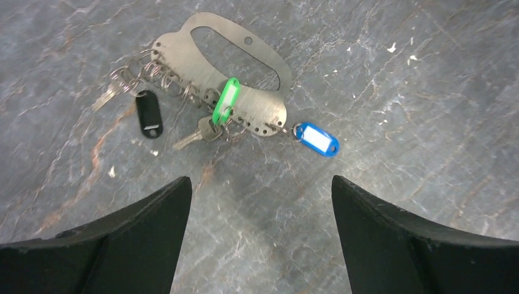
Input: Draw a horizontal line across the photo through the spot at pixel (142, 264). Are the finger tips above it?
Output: Yes.
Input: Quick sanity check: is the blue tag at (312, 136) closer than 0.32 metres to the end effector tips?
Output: yes
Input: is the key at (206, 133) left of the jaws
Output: yes
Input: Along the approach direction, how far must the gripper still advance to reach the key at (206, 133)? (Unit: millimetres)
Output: 101 millimetres in the pointing direction.
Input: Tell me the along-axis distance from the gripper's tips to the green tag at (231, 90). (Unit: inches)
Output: 4.8 inches ahead.
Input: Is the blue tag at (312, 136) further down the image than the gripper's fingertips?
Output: No.
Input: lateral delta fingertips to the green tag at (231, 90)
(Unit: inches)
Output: Around 1.1 inches left.
